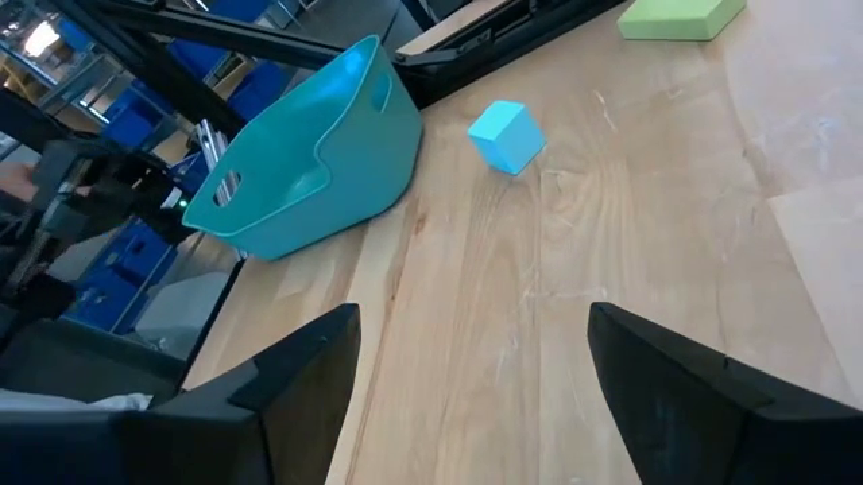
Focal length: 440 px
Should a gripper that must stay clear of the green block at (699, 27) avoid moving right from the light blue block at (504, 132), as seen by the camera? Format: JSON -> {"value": "yes"}
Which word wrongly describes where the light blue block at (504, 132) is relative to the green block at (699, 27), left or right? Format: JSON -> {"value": "right"}
